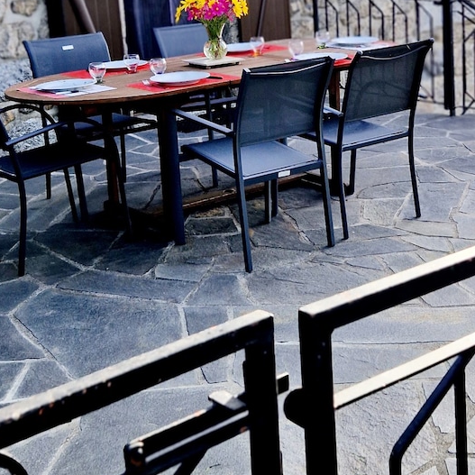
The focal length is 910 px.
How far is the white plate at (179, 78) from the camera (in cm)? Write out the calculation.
Edges: (147, 82), (209, 73)
Real size ≈ 27.3 cm
Size in the image = √((209 − 147)² + (82 − 73)²) = 63 px
Depth = focal length × real size / size in the image = 910 × 27.3 / 63 = 394.3 cm
